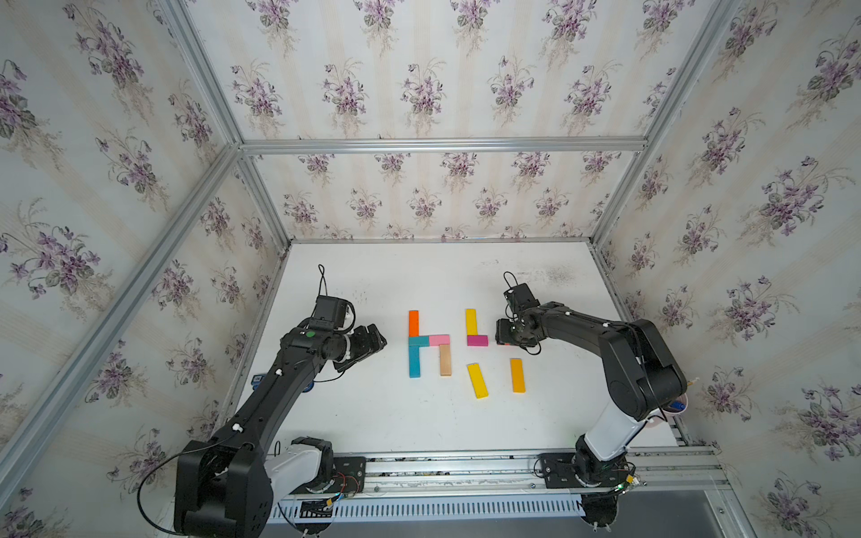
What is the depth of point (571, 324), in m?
0.61
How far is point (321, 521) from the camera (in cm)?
72.2
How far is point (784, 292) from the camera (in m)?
0.64
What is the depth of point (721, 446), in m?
0.77
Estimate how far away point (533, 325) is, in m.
0.71
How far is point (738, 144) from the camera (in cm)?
72.1
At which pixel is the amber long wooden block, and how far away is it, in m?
(519, 379), 0.889 m
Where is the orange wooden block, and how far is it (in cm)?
(414, 315), 101.3 cm
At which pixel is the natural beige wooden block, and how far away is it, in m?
(445, 351), 0.939 m
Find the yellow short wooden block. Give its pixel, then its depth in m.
(471, 317), 1.012 m
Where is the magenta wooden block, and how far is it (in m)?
(471, 340), 0.961 m
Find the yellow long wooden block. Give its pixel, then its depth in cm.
(480, 391), 87.4 cm
